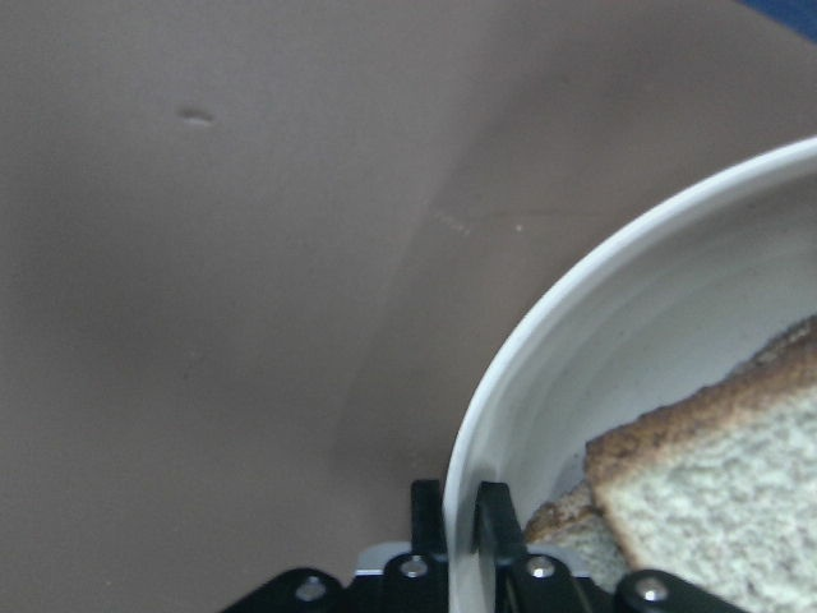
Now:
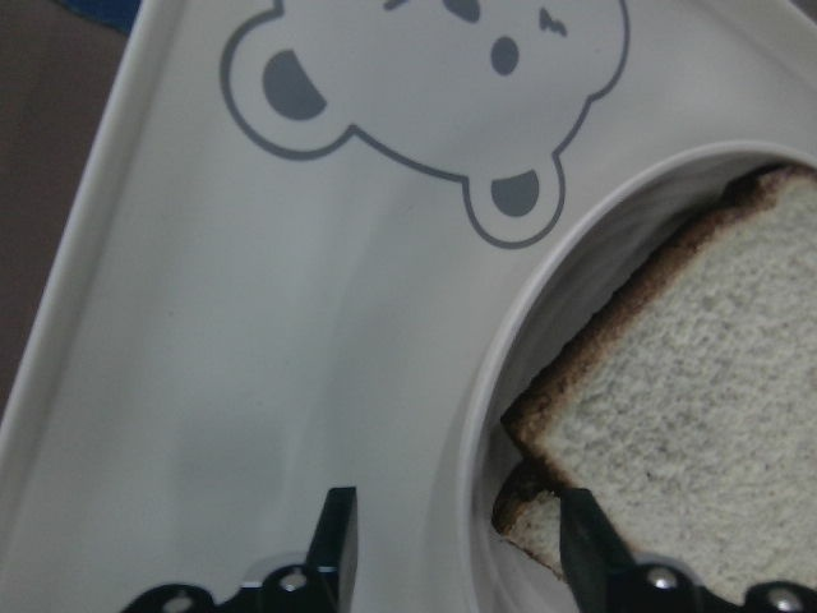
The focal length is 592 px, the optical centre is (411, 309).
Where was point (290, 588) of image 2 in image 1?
on the gripper
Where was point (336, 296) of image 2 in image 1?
out of view
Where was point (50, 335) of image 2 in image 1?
out of view
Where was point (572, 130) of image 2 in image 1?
out of view
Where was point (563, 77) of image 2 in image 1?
out of view
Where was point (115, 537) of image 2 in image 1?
out of view
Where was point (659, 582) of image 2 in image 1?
on the gripper
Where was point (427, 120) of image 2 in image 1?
out of view
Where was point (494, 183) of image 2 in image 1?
out of view
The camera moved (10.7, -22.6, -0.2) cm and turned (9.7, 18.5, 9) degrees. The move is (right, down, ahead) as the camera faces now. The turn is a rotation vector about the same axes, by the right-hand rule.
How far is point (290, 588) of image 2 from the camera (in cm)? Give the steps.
Match in image 1: it moves with the camera, so can't triangulate
Depth ~ 10.7 cm
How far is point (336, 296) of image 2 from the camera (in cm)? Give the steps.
Match in image 1: out of view, so can't triangulate
Depth ~ 15.9 cm
